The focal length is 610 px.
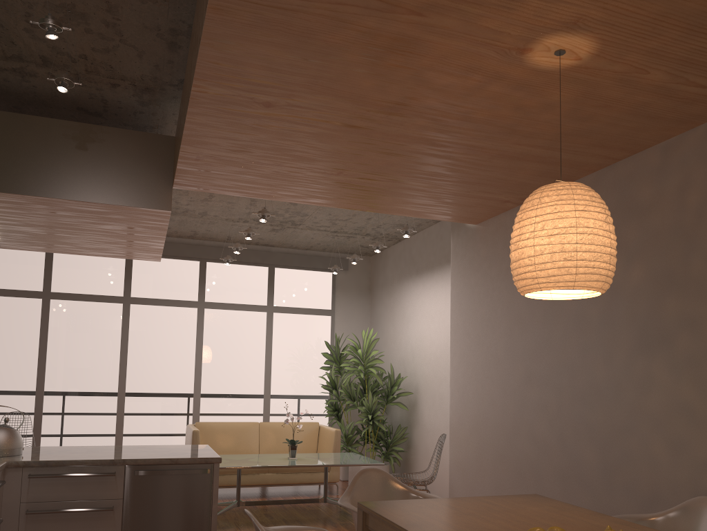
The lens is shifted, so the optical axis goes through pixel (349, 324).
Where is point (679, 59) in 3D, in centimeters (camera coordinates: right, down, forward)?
(141, -113, 260)

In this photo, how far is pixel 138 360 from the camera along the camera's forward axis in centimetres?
854

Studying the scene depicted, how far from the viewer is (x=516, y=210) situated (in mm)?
4819

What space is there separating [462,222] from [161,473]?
3.24 metres

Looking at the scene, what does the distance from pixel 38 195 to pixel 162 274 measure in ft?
14.8

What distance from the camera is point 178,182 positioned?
441cm

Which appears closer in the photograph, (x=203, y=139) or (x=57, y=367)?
(x=203, y=139)

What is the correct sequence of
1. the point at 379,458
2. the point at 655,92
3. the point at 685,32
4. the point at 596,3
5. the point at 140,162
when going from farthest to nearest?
the point at 379,458 → the point at 140,162 → the point at 655,92 → the point at 685,32 → the point at 596,3

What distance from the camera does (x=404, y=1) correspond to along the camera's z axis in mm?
2253

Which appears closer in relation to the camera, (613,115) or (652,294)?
(613,115)

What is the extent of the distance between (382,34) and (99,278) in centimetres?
701

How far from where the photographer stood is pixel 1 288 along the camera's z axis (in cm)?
805

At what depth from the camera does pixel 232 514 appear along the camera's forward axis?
6.24 metres

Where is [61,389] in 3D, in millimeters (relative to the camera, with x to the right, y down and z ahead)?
(-3872, 870, 8191)

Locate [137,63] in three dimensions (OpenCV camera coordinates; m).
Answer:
(-1.37, -1.68, 3.94)

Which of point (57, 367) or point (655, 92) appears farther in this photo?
point (57, 367)

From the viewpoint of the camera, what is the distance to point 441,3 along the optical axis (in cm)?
226

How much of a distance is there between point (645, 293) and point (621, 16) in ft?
5.63

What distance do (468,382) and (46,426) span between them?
582 centimetres

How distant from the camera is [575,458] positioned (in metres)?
4.03

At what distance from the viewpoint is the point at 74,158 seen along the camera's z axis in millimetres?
4344

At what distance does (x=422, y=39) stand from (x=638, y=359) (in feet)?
7.30

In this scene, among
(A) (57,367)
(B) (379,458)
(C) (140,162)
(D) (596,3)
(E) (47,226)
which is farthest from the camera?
(B) (379,458)
